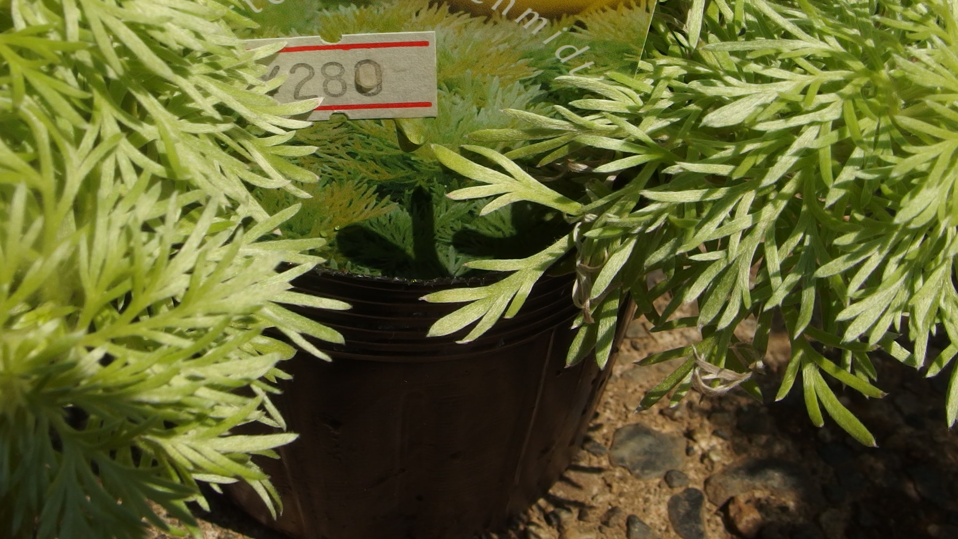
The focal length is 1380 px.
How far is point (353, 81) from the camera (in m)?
0.150
